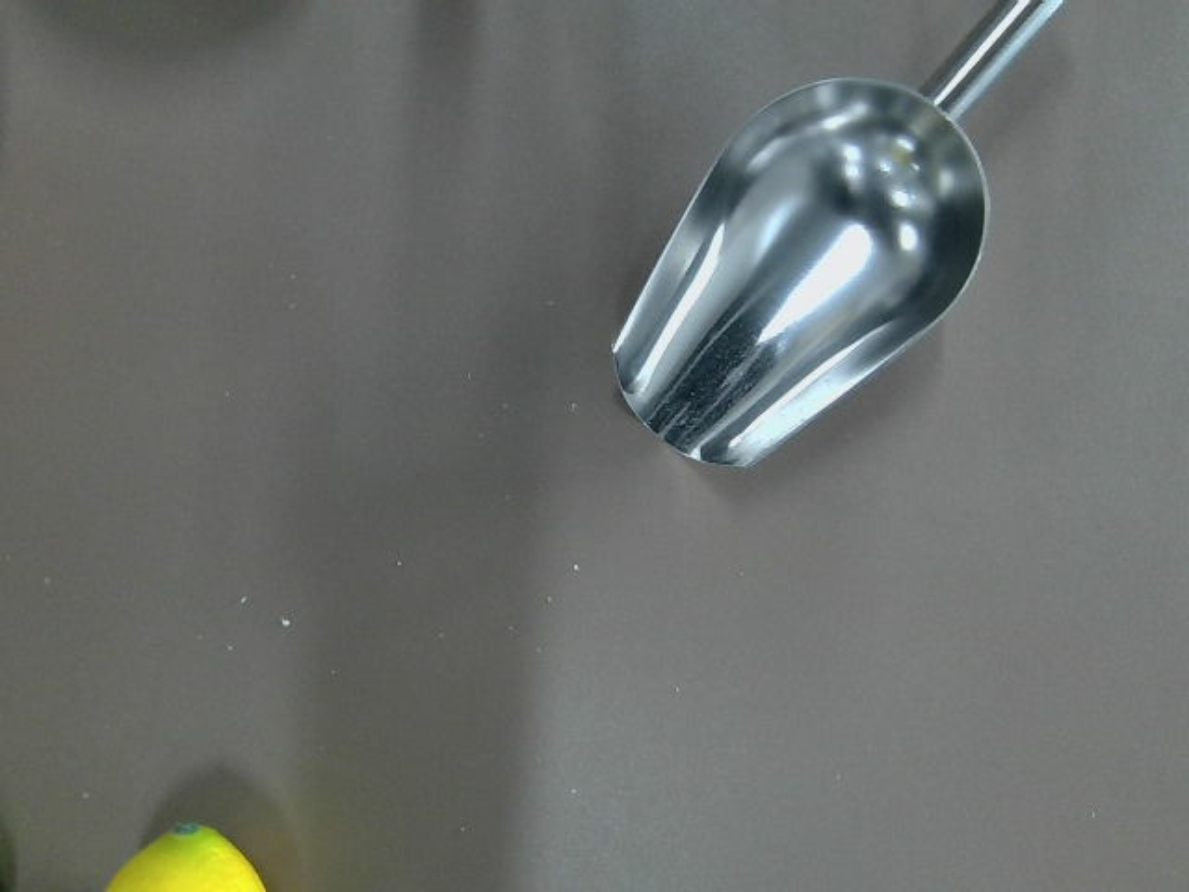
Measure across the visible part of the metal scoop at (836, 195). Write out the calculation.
True span ~ 9.4 cm
Edge pixels: (756, 115), (949, 308)
Span in the image = sqrt((949 - 756)**2 + (308 - 115)**2) = 273 px
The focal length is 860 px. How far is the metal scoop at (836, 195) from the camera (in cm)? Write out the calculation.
Distance from the camera = focal length * true span / span in the image = 860 * 9.4 / 273 = 29.6 cm
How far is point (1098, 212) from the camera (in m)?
0.330
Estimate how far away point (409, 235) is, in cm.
34.4
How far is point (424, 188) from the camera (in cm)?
34.5
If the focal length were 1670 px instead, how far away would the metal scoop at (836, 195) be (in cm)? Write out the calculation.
Distance from the camera = focal length * true span / span in the image = 1670 * 9.4 / 273 = 57.5 cm
